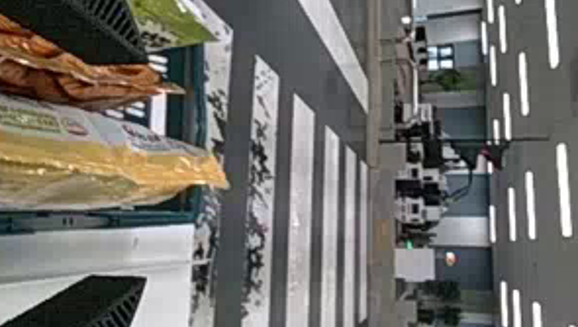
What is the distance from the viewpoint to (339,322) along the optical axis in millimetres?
4614

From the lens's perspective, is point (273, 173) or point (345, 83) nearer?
point (273, 173)

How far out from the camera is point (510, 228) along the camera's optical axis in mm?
10008

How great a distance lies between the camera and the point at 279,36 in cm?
315.0

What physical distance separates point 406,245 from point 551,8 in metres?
4.963

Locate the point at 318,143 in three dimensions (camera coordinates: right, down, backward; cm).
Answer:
(27.7, -18.4, -400.5)

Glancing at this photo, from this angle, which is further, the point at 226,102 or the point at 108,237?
the point at 226,102

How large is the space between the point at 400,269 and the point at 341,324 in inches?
160.39

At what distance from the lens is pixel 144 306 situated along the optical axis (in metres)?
0.571

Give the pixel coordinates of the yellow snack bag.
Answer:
(77,167)

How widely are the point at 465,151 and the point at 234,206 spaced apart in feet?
15.790

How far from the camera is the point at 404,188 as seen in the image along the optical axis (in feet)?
29.852

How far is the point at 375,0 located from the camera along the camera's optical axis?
696.2cm

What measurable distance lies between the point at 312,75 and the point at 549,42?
439.6 cm

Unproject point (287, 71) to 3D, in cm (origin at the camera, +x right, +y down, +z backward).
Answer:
(-1.4, -70.6, -327.4)

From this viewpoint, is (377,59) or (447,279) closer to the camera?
(377,59)

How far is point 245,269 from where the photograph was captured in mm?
2531

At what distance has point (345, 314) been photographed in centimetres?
488.8
